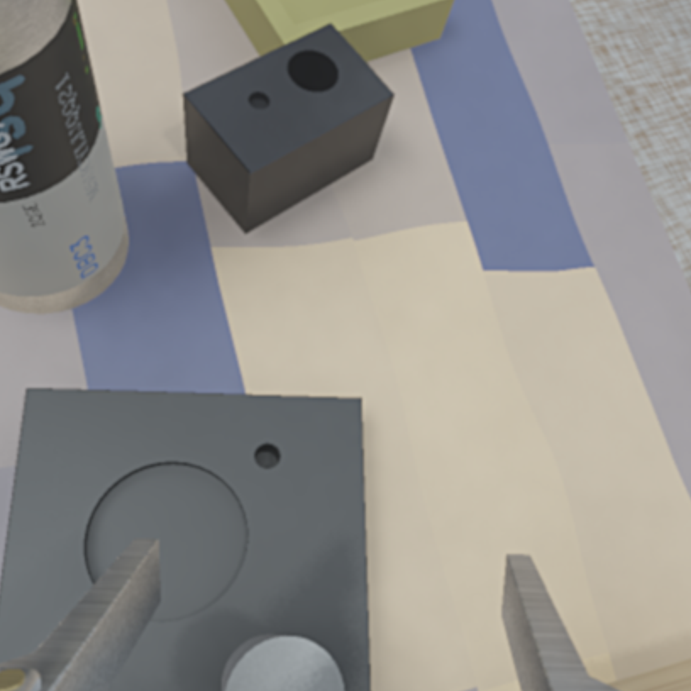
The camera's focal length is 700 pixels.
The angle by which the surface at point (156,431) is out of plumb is 90°.
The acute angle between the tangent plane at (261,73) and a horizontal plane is 0°.
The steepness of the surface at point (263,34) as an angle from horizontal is 90°.
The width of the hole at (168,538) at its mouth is 5 cm.
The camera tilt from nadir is 24°.
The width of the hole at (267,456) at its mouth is 1 cm.
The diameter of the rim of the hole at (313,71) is 2 cm.
